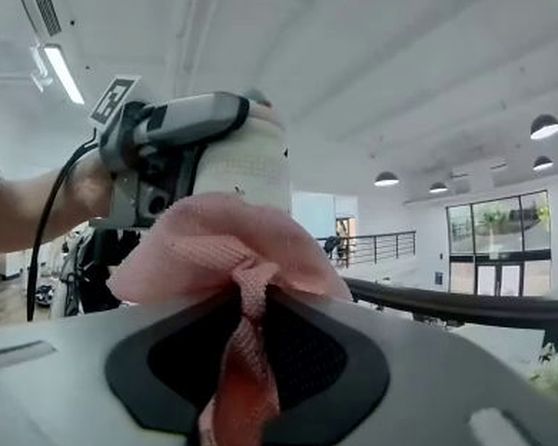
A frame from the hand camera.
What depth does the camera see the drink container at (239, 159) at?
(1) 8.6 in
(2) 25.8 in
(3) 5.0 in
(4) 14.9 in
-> 3
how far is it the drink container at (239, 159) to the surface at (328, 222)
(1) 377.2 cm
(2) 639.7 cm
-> 2
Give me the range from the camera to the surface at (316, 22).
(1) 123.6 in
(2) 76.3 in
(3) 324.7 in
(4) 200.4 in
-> 2
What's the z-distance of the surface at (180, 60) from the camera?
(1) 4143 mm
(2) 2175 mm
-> 2
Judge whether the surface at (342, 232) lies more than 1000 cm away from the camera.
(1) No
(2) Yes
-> 1
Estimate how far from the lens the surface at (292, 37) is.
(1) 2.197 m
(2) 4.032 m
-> 1
